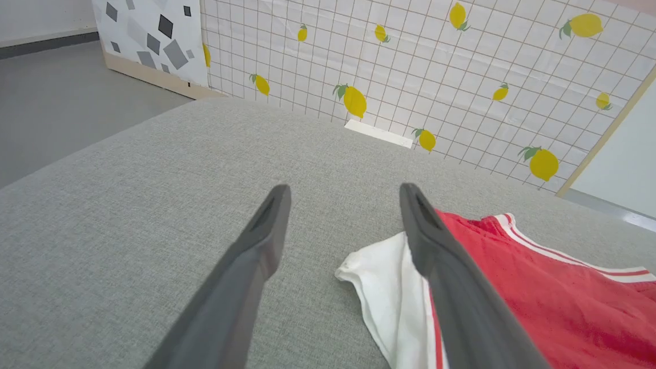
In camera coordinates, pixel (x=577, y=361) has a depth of 16 cm.
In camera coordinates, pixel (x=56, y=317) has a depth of 16 cm.
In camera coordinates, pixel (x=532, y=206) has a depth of 32 cm.
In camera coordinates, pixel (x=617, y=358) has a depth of 17 cm.
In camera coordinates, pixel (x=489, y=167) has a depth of 83 cm.
